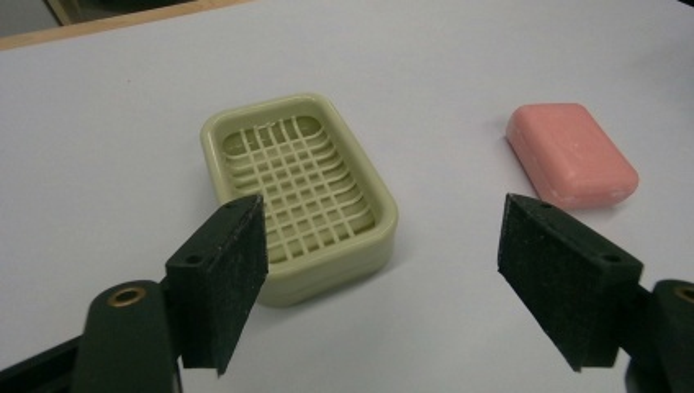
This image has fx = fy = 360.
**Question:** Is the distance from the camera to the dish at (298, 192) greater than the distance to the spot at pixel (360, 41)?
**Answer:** no

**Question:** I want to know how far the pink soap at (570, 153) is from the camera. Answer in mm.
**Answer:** Roughly 221mm from the viewpoint.

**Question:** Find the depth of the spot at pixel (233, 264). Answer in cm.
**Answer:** Its depth is about 7.7cm.

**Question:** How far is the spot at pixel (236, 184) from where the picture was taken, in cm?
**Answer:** Depth: 20.9cm.

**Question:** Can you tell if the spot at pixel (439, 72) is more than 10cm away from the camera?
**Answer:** yes

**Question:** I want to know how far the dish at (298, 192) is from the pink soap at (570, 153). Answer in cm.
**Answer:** Estimated: 17.0cm.

